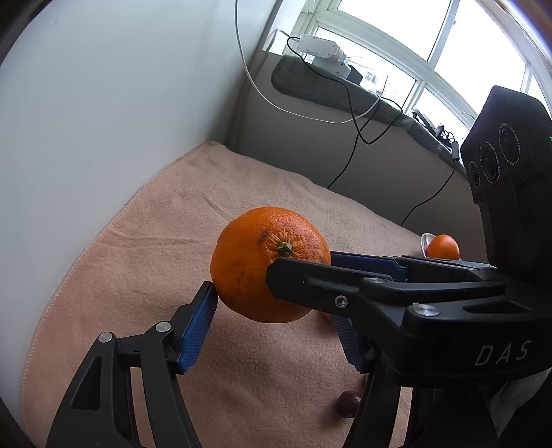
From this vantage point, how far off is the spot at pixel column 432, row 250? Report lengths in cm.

28

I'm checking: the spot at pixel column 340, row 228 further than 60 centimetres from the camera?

No

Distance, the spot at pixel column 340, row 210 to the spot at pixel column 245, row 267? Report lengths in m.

0.25

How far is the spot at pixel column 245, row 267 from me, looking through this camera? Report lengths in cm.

10

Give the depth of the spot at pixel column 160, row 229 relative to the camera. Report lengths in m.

0.18

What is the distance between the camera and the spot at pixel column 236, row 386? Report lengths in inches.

4

